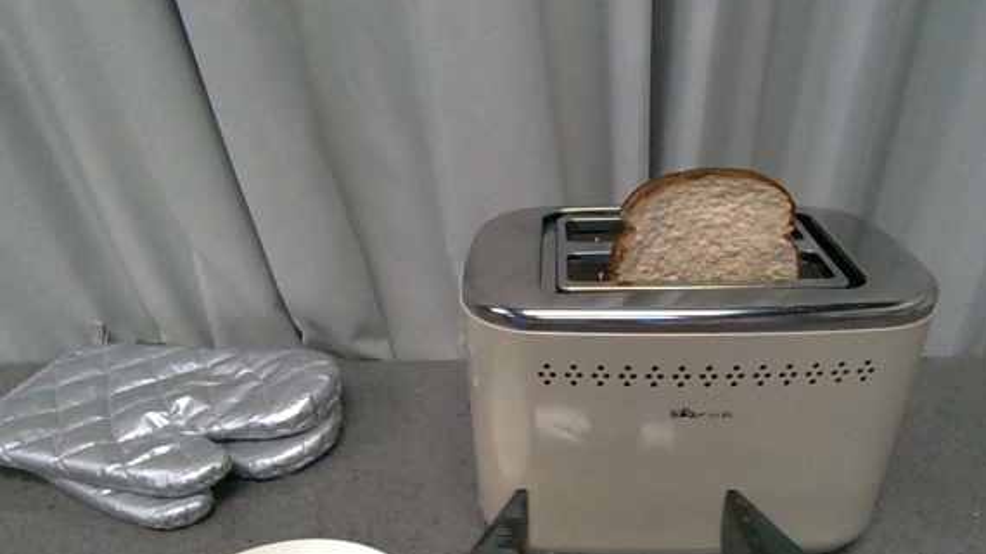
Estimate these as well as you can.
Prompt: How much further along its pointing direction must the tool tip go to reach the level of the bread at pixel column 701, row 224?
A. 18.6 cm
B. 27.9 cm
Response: B.

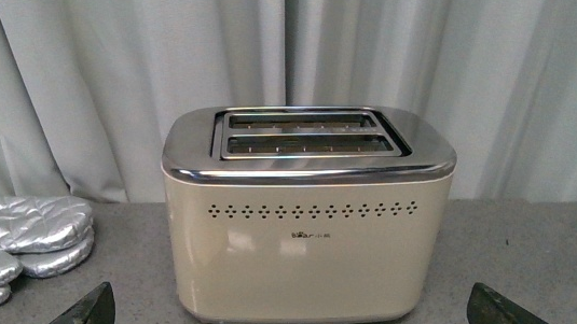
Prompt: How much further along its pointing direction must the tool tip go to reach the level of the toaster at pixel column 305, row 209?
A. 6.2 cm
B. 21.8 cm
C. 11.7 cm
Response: B.

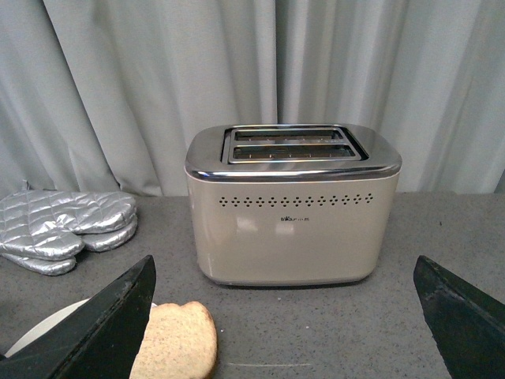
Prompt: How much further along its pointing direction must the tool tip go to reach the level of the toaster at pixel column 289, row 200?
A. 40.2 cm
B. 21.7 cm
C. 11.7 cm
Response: B.

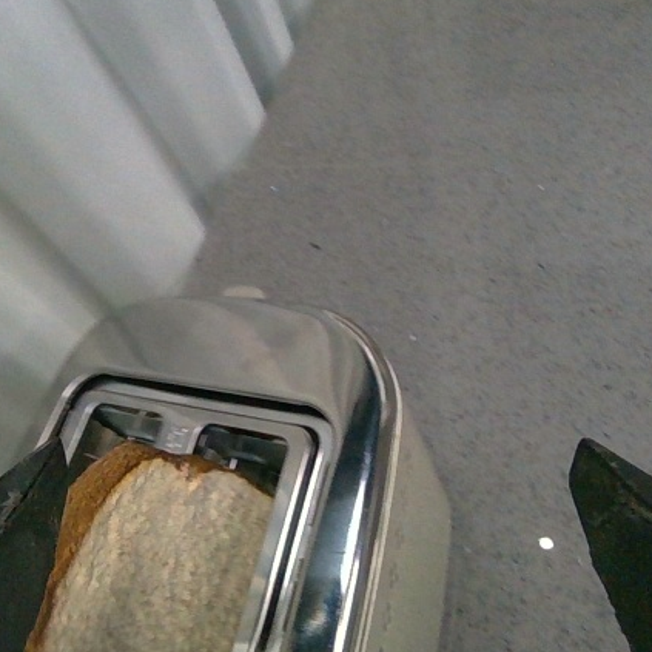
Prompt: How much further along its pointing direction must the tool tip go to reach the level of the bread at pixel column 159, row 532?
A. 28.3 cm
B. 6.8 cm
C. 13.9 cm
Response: B.

